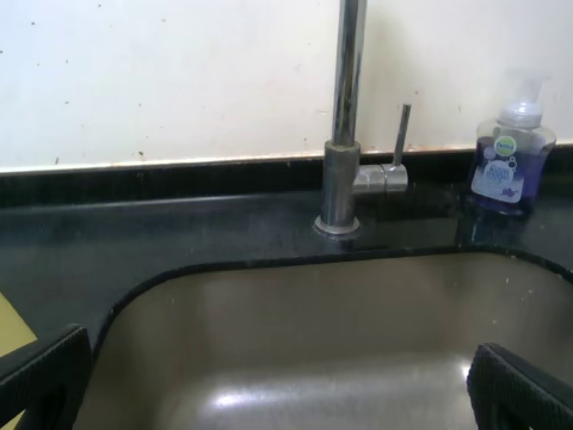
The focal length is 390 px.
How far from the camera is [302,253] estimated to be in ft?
1.33

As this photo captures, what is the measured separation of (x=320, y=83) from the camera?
0.47 metres

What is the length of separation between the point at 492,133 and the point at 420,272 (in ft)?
0.64

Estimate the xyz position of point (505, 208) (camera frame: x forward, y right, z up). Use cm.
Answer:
(48.2, 26.8, 0.8)

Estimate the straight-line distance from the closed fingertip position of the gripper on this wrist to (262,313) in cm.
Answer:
33.0

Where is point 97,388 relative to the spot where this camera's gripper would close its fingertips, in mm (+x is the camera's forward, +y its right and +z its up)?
(185, -138, -92)

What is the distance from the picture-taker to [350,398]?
44.0 cm

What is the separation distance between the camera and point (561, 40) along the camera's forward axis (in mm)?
494

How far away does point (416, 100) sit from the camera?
0.50 meters

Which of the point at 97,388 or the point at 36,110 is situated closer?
the point at 97,388

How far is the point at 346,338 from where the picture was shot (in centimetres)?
44.8

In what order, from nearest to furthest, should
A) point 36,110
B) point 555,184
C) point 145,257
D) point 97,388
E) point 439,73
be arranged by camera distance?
point 97,388 → point 145,257 → point 36,110 → point 439,73 → point 555,184

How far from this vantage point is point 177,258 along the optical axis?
398 millimetres

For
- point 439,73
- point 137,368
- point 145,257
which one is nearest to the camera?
point 137,368

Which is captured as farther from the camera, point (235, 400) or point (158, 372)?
point (235, 400)

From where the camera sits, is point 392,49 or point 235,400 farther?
point 392,49

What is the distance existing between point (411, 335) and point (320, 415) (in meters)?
0.14

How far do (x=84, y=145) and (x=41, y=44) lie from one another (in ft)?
0.37

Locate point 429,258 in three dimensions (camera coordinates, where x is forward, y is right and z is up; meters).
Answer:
(0.419, 0.152, -0.047)

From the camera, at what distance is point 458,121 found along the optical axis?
1.724 feet

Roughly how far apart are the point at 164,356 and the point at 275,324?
0.391 feet

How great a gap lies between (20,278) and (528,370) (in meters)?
0.42

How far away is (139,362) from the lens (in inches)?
14.23

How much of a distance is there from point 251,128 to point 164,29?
0.14 meters

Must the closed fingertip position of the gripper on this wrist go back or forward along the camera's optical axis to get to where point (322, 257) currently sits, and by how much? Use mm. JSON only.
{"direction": "forward", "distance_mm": 306}

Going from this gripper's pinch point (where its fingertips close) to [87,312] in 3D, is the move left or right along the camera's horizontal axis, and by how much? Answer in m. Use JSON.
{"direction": "left", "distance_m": 0.168}

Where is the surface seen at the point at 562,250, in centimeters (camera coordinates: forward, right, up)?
(41.5, 29.2, -3.7)
